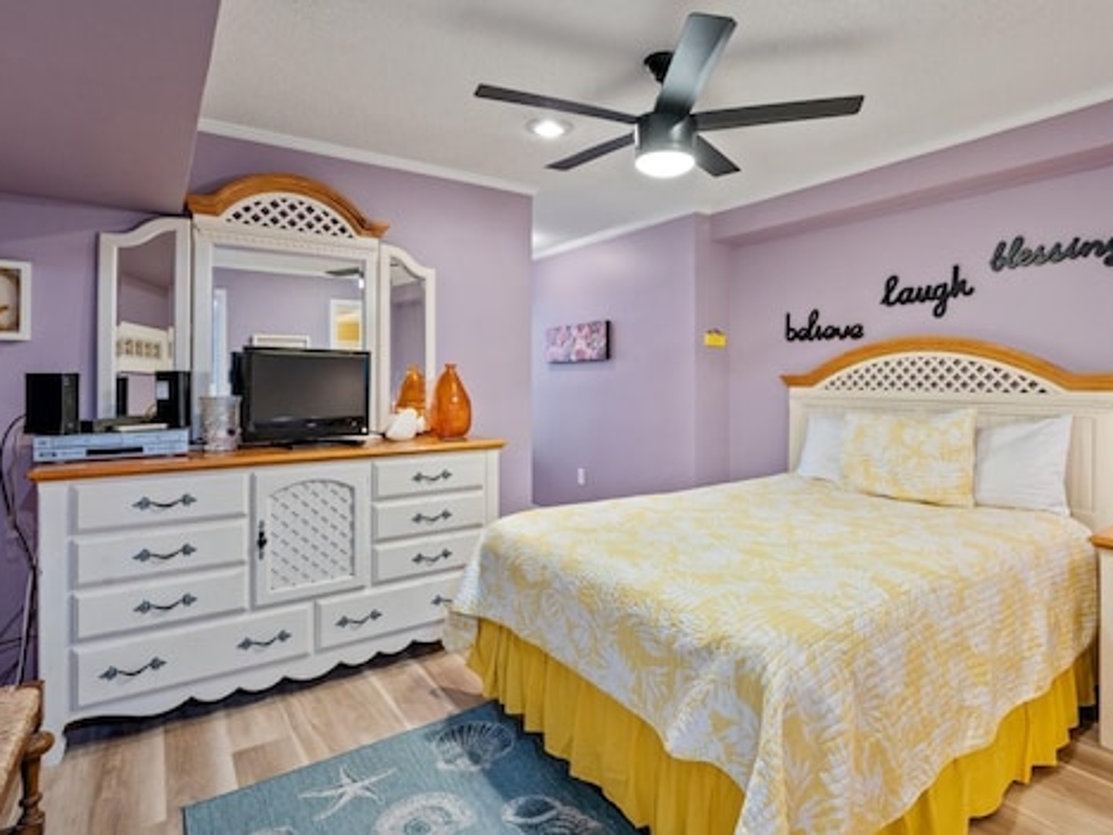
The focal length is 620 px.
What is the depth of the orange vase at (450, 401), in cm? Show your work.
Edge pixels: (453, 363), (446, 440)
Real span: about 38.9 cm
Span in pixels = sqrt((453 - 446)^2 + (440 - 363)^2) = 77 px
Depth = focal length * real span / span in pixels = 620 * 38.9 / 77 = 313.2 cm
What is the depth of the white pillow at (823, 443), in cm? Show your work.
Edge pixels: (820, 413), (821, 480)
Real span: about 36.2 cm
Span in pixels = sqrt((821 - 820)^2 + (480 - 413)^2) = 67 px
Depth = focal length * real span / span in pixels = 620 * 36.2 / 67 = 335.0 cm
